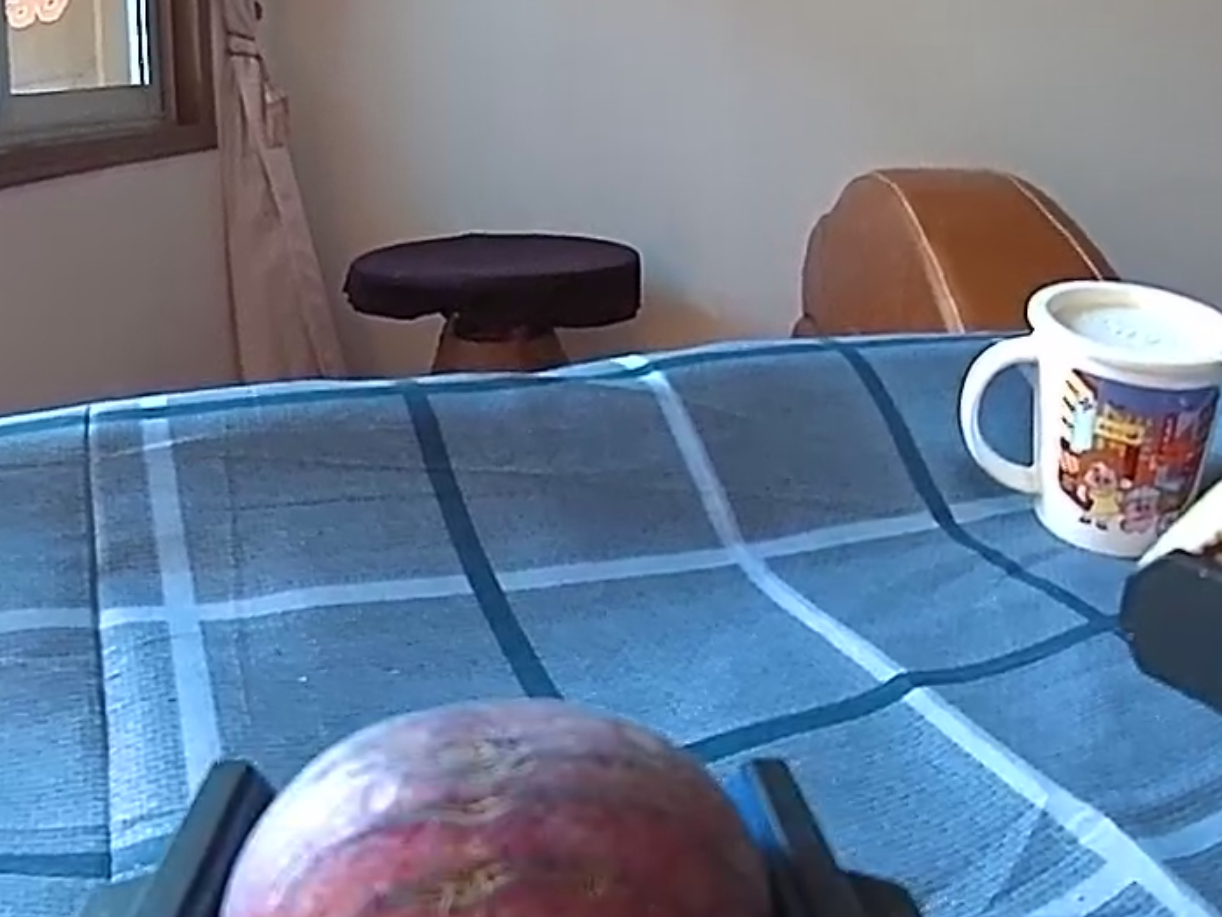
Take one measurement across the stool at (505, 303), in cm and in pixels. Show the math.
Real span ≈ 57.0 cm
Edges: (349, 303), (639, 303)
Span in pixels = 639 - 349 = 290 px
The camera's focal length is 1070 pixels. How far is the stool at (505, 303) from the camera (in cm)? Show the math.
Distance from the camera = focal length · real span / span in pixels = 1070 · 57.0 / 290 = 210.3 cm
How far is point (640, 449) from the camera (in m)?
0.426
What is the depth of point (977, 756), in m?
0.278
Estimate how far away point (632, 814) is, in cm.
8.2
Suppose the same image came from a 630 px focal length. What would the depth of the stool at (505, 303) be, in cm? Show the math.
Distance from the camera = focal length · real span / span in pixels = 630 · 57.0 / 290 = 123.8 cm
